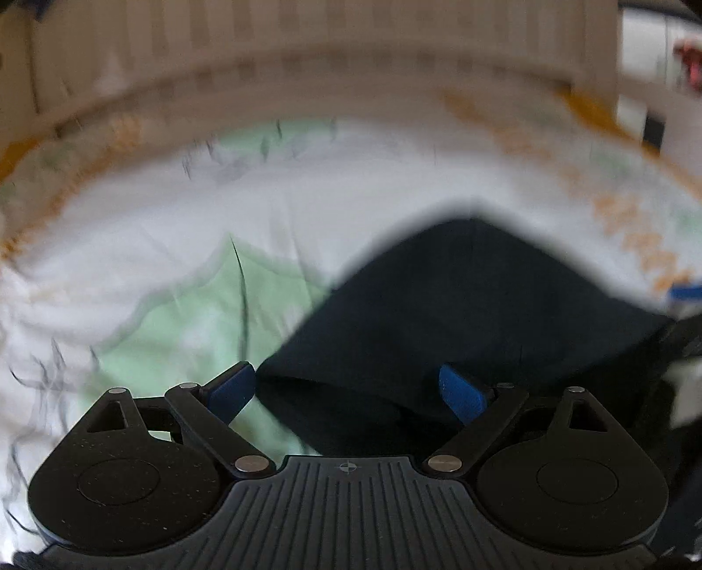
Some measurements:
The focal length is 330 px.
Tell me how far into the scene pixel (198, 260) sits, measured from the camera.
252 mm or so.
Tell me how far into the scene pixel (391, 59) sits, measured from the camera.
699 mm or so.
Tell me how far into the scene pixel (424, 167) sits, measured from the camera.
330 mm or so.
Tell me how far into the scene pixel (272, 191) sits, measured from the camera.
308 mm or so.
Tell me how far into the scene pixel (155, 216) sits, measured from the camera.
284 mm or so.
Tell me how far into the scene pixel (83, 293) sits, measured from the camera.
227 mm or so.
Estimate the camera's range to pixel (109, 77).
Roughly 571 mm from the viewpoint.
distance pixel (198, 260) and pixel (109, 77)
Around 853 mm, point to point.
